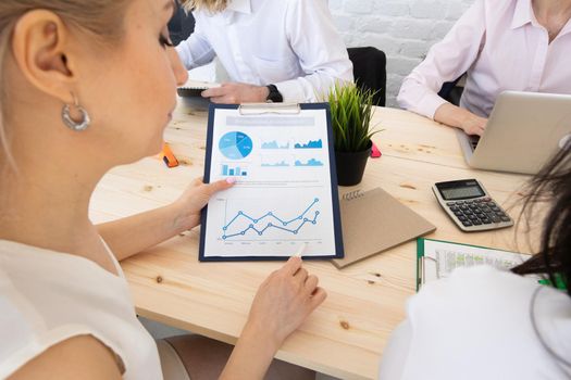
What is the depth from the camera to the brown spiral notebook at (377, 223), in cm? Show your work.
Opposite edges: (332, 263), (432, 223)
Actual size parallel to the image plane ≈ 22.0 cm
Apparent size = √((432 - 332)² + (263 - 223)²) = 108 px
Focal length ≈ 410 px
Depth = focal length × actual size / apparent size = 410 × 22.0 / 108 = 83.5 cm
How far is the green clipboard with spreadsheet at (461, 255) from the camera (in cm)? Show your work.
Opposite edges: (416, 255), (529, 257)
Actual size parallel to the image plane ≈ 21.4 cm
Apparent size = √((529 - 416)² + (257 - 255)²) = 113 px
Depth = focal length × actual size / apparent size = 410 × 21.4 / 113 = 77.6 cm
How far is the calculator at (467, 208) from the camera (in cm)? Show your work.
Opposite edges: (432, 187), (513, 225)
Actual size parallel to the image plane ≈ 19.3 cm
Apparent size = √((513 - 432)² + (225 - 187)²) = 89 px
Depth = focal length × actual size / apparent size = 410 × 19.3 / 89 = 88.9 cm
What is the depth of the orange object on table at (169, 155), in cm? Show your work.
Opposite edges: (163, 143), (177, 166)
Actual size parallel to the image plane ≈ 6.7 cm
Apparent size = √((177 - 163)² + (166 - 143)²) = 27 px
Depth = focal length × actual size / apparent size = 410 × 6.7 / 27 = 101.7 cm
